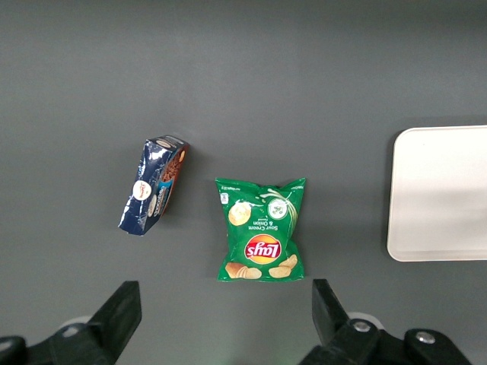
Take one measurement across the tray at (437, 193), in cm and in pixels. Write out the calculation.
Actual size ≈ 26.1 cm
Opposite edges: (437, 127), (437, 260)
Size in the image = 260 − 127 = 133 px
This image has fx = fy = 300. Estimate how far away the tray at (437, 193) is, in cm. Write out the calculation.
Depth = focal length × actual size ÷ size in the image = 300 × 26.1 ÷ 133 = 58.9 cm
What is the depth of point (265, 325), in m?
0.621
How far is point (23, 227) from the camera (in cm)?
57.4
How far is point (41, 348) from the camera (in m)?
0.096
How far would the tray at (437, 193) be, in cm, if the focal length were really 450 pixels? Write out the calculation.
Depth = focal length × actual size ÷ size in the image = 450 × 26.1 ÷ 133 = 88.3 cm
